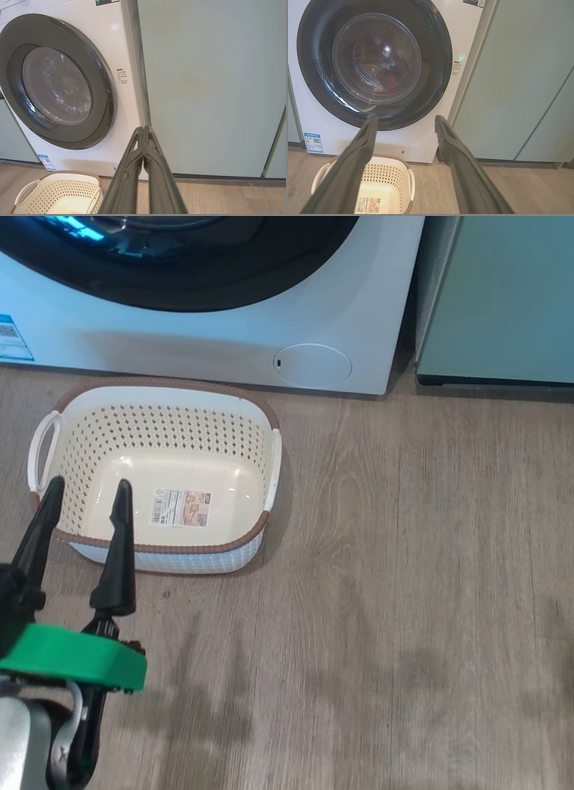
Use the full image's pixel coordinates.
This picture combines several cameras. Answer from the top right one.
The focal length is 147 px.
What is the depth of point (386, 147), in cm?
67.0
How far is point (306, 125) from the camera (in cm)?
60.0
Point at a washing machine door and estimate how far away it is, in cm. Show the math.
Location: (374, 59)
Opposite edges: (299, 65), (451, 65)
Size in the image = 451 - 299 = 152 px
True size ≈ 48.1 cm
Depth = focal length · true size / size in the image = 147 · 48.1 / 152 = 46.5 cm
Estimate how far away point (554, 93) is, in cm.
60.0
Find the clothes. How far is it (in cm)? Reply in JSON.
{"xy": [392, 82], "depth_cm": 54.0}
